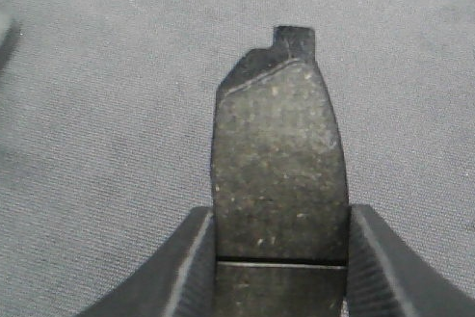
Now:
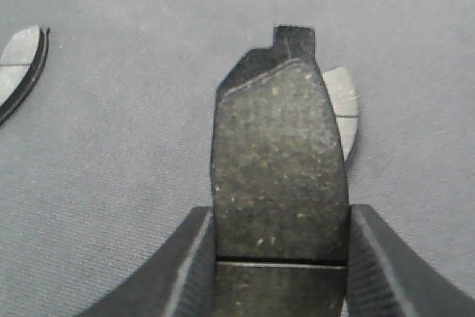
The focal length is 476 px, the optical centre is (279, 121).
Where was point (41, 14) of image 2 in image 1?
[2, 0]
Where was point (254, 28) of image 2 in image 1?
[223, 24]
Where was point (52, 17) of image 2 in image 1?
[13, 4]
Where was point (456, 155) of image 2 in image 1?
[411, 156]
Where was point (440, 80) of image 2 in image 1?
[400, 83]
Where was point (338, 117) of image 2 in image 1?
hidden
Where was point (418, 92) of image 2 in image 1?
[378, 93]
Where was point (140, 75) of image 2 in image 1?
[102, 66]
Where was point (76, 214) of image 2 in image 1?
[30, 204]
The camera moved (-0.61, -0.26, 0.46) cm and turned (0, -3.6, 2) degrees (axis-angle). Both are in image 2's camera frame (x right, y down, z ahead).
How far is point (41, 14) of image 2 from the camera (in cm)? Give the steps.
Match in image 1: (2, 0)
Lens distortion: small
Without the rotation = (2, 0) rotated by (0, 3.6, -2) degrees = (37, 13)
Shift in x = 37 − 41 = -4 px, too small to triangulate
Depth ≈ 47.4 cm
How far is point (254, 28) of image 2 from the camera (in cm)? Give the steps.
Match in image 1: (223, 24)
Lens distortion: small
Without the rotation = (223, 24) rotated by (0, 3.6, -2) degrees = (250, 26)
Shift in x = 250 − 254 = -4 px, too small to triangulate
Depth ≈ 43.6 cm
